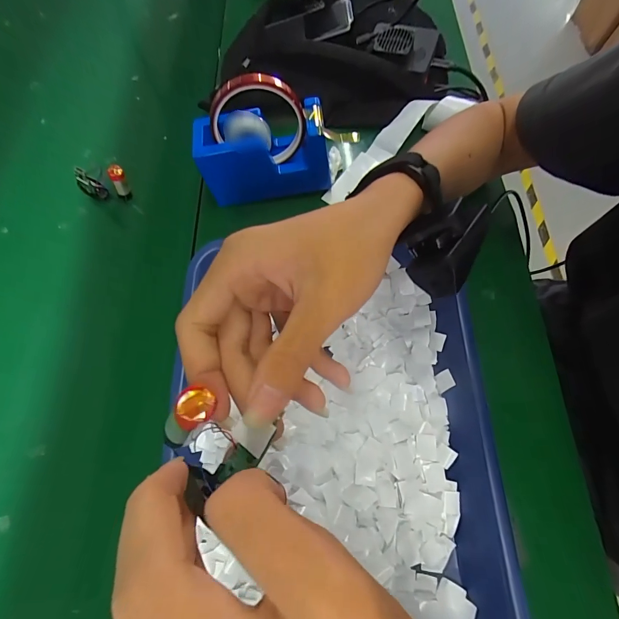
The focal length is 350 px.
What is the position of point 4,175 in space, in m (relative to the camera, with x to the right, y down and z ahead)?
(-0.367, -0.162, 0.415)

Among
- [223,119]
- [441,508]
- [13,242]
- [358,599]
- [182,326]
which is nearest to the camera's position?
[358,599]

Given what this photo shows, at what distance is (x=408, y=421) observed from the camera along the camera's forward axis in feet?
0.94

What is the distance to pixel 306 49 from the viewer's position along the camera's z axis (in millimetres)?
380

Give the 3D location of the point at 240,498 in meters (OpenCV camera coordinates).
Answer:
(-0.020, 0.056, 0.102)

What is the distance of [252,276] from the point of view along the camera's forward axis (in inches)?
6.05

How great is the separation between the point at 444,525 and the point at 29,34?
33.51 inches

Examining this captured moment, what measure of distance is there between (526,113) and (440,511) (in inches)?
12.39

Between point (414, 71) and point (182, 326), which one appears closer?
point (182, 326)

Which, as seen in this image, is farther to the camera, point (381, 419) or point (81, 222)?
point (81, 222)

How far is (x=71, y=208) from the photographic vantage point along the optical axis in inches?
15.90

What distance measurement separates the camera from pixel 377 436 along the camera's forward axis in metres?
0.28

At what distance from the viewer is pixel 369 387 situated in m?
0.30

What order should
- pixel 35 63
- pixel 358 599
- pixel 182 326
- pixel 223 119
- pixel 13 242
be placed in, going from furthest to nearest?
1. pixel 35 63
2. pixel 13 242
3. pixel 223 119
4. pixel 182 326
5. pixel 358 599

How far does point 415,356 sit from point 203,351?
210 millimetres

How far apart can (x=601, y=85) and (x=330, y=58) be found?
0.28 m

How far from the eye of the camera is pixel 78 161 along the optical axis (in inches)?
16.60

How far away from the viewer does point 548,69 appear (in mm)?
1681

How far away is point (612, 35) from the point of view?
1411mm

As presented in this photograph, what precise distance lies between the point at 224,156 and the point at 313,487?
0.30 m

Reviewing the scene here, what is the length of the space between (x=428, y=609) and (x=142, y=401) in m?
0.39

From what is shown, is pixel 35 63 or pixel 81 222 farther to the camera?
pixel 35 63

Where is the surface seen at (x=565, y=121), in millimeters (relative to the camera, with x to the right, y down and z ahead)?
(179, -131, 241)
